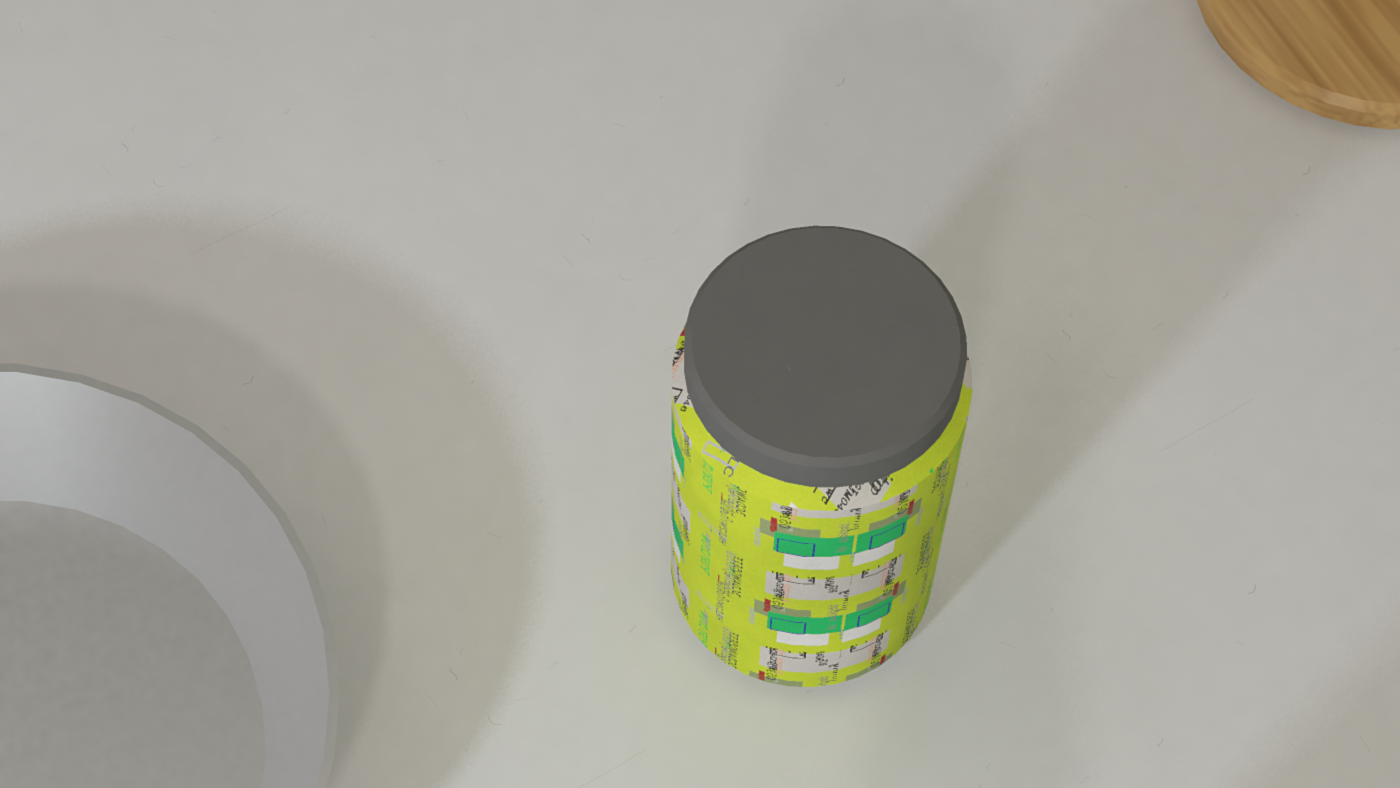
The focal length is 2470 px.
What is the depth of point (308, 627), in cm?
73.1
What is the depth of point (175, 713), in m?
0.75
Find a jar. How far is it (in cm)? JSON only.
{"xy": [814, 452], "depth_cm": 64.3}
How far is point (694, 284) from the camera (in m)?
0.84
